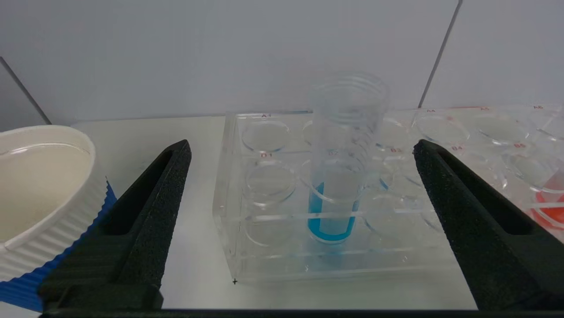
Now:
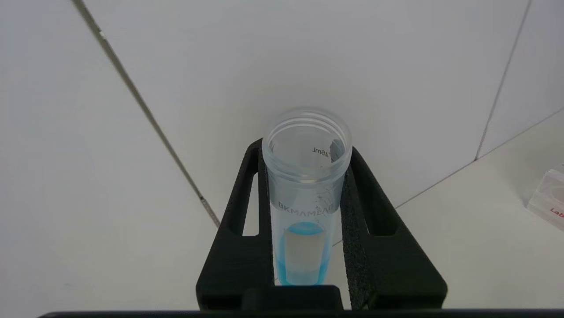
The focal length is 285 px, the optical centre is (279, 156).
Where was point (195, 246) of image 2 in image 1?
out of view
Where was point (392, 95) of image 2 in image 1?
out of view
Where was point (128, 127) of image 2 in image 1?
out of view
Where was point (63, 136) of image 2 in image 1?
out of view
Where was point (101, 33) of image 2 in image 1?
out of view
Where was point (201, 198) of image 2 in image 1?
out of view
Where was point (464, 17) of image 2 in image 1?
out of view
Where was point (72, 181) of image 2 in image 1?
out of view
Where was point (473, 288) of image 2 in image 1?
out of view
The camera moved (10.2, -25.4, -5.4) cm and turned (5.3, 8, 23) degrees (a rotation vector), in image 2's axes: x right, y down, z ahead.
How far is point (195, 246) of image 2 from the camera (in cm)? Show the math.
Match in image 1: out of view, so can't triangulate
Depth ≈ 30.0 cm
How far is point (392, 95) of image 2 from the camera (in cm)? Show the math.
Match in image 1: out of view, so can't triangulate
Depth ≈ 31.0 cm
